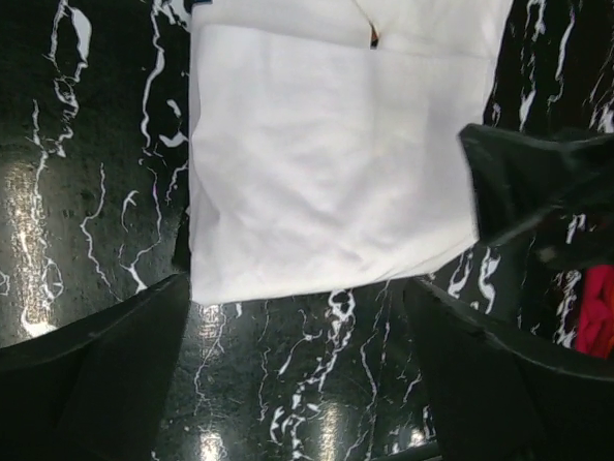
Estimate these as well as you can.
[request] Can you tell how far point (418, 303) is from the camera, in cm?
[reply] About 13.7 cm
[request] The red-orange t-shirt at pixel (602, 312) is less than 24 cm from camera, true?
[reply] No
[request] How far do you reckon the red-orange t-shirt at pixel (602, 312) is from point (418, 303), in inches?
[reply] About 18.5 in
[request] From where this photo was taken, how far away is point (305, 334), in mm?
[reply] About 339 mm
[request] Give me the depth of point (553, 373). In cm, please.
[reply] About 6.5 cm
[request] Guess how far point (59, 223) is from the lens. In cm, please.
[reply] About 24.7 cm
